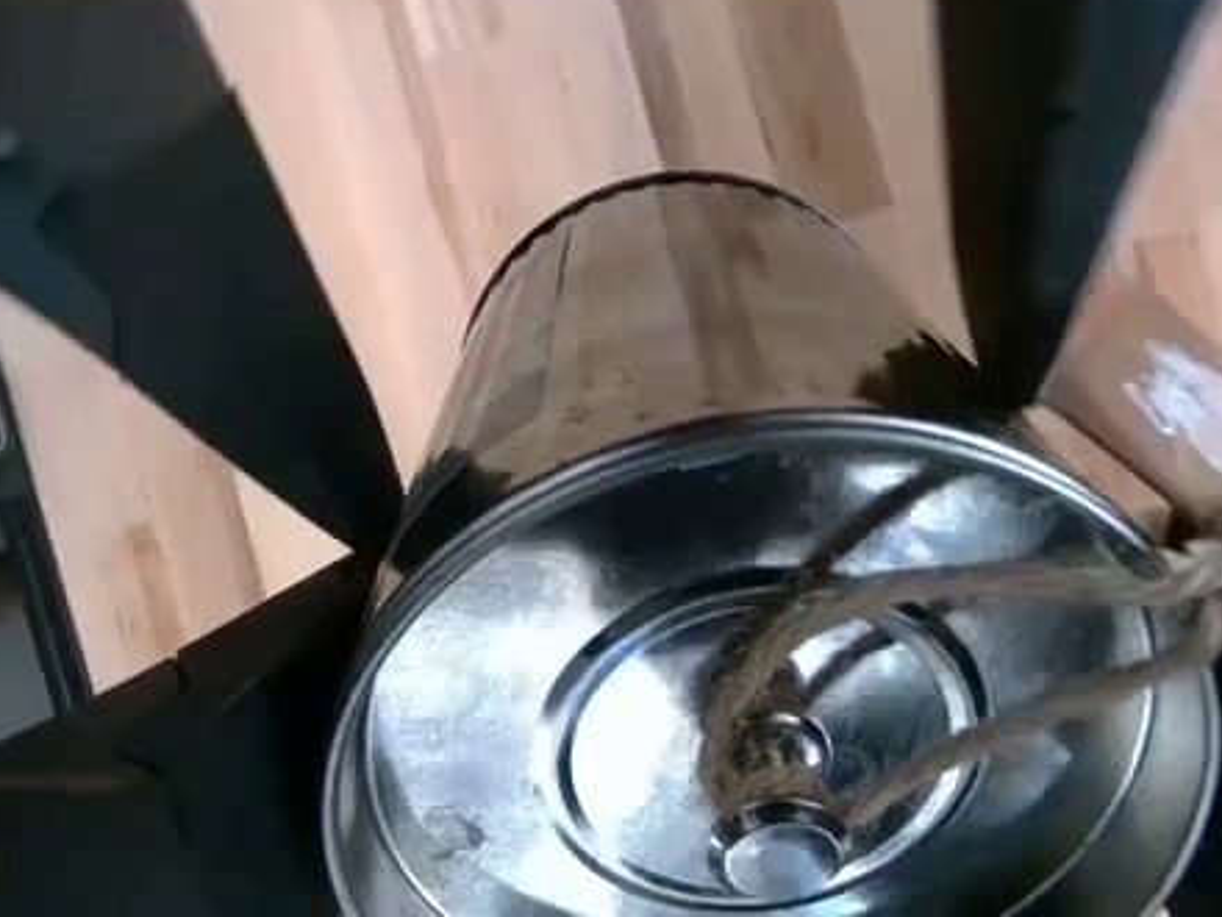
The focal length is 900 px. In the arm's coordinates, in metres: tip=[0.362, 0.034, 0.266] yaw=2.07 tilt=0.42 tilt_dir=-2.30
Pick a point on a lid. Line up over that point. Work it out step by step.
Lid: pixel (517, 796)
Going straight down, the gripper lands at: (746, 572)
Offset right in the picture ≈ -0.019 m
Offset up in the picture ≈ -0.016 m
Picture right, in the arm's axes = (cos(yaw), sin(yaw)) = (cos(2.07), sin(2.07)) = (-0.479, 0.878)
Picture up, in the arm's axes = (-sin(yaw), cos(yaw)) = (-0.878, -0.479)
Move = offset right × picture right + offset up × picture up = -0.019 × (-0.479, 0.878) + (-0.016) × (-0.878, -0.479) = (0.023, -0.009) m
New position = tip + move = (0.362, 0.034) + (0.023, -0.009) = (0.385, 0.025) m
Distance to move = √(0.023² + (-0.009)²) = 0.025 m
Lined up to begin with (within 0.02 m)? 0.025 ≥ 0.02, so no
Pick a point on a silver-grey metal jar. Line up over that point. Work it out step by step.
Silver-grey metal jar: pixel (709, 387)
Going straight down, the gripper lands at: (746, 572)
Offset right in the picture ≈ -0.001 m
Offset up in the picture ≈ 0.020 m
Picture right, in the arm's axes = (cos(yaw), sin(yaw)) = (cos(2.07), sin(2.07)) = (-0.479, 0.878)
Picture up, in the arm's axes = (-sin(yaw), cos(yaw)) = (-0.878, -0.479)
Move = offset right × picture right + offset up × picture up = -0.001 × (-0.479, 0.878) + 0.020 × (-0.878, -0.479) = (-0.017, -0.010) m
New position = tip + move = (0.362, 0.034) + (-0.017, -0.010) = (0.345, 0.024) m
Distance to move = √((-0.017)² + (-0.010)²) = 0.01972 m
Lined up to begin with (within 0.02 m)? 0.01972 < 0.02, so yes
